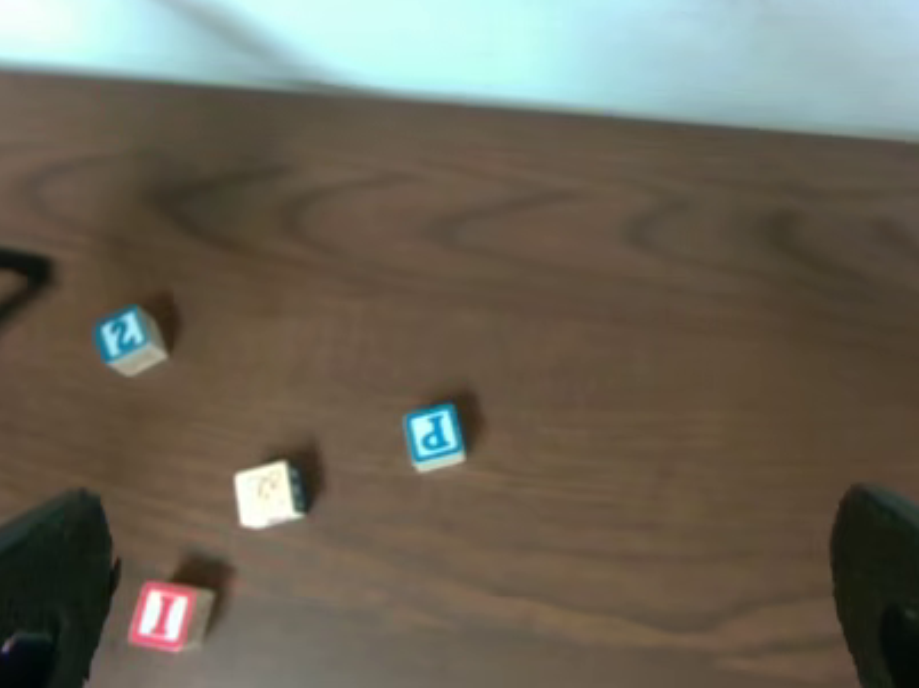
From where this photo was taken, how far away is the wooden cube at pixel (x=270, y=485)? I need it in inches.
About 16.7 inches.
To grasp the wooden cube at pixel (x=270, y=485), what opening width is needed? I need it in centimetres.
Approximately 3.6 centimetres.
